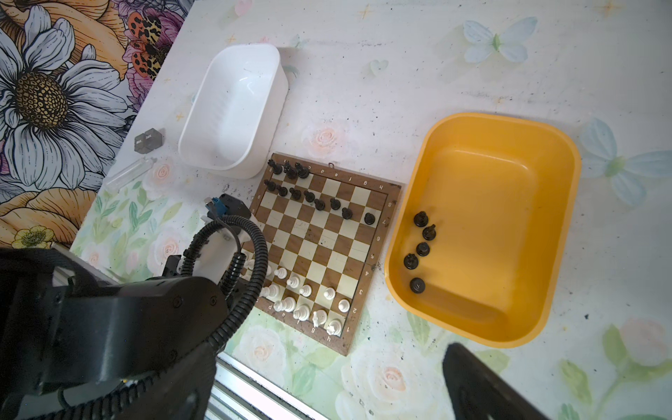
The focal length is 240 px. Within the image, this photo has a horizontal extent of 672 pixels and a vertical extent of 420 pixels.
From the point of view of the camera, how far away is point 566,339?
271mm

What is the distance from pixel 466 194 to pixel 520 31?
0.275 m

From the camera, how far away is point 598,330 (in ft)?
0.870

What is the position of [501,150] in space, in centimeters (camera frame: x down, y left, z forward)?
(-9.2, -23.7, 32.4)

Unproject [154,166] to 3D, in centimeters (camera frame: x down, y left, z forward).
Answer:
(-11.9, 40.3, 54.1)

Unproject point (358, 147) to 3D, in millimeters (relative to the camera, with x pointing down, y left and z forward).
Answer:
(-119, -49, 405)

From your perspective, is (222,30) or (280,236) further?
(222,30)

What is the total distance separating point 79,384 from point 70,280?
0.057m

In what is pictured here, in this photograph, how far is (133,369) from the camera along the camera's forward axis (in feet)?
0.364

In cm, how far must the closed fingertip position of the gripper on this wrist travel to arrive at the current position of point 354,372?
27.3

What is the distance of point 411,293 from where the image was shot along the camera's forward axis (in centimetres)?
31.6

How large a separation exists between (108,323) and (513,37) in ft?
1.889

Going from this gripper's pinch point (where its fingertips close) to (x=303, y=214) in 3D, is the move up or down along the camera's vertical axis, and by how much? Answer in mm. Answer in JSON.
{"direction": "up", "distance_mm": 62}

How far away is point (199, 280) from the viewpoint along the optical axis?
0.501ft

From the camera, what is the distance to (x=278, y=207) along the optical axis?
1.322ft

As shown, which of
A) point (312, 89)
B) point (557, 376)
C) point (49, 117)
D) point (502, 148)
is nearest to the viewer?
point (557, 376)

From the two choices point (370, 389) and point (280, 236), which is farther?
point (280, 236)

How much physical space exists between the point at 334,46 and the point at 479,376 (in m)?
0.556

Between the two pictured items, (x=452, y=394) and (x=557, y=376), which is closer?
(x=452, y=394)

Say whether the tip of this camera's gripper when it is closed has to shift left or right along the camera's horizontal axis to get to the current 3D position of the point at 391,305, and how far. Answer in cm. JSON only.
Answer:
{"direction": "right", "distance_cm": 8.8}

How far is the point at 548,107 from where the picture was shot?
0.336m

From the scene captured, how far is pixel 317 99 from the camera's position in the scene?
456mm

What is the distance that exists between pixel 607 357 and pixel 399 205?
0.277 m

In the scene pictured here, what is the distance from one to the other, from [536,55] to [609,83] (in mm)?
98

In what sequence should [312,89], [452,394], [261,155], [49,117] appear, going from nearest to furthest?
[452,394], [261,155], [312,89], [49,117]

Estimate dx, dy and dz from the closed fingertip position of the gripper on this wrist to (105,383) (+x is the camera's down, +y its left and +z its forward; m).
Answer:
(0.021, 0.105, 0.016)

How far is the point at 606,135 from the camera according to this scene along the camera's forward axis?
1.012 ft
